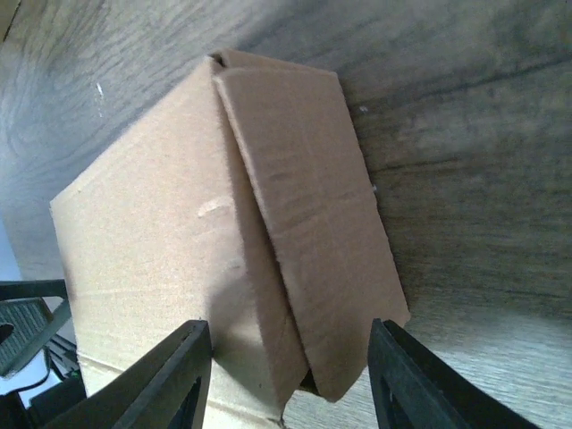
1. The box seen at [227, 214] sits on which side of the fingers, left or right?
Left.
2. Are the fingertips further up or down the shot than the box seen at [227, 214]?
Down.
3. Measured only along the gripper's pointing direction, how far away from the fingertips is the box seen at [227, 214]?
0.5cm.
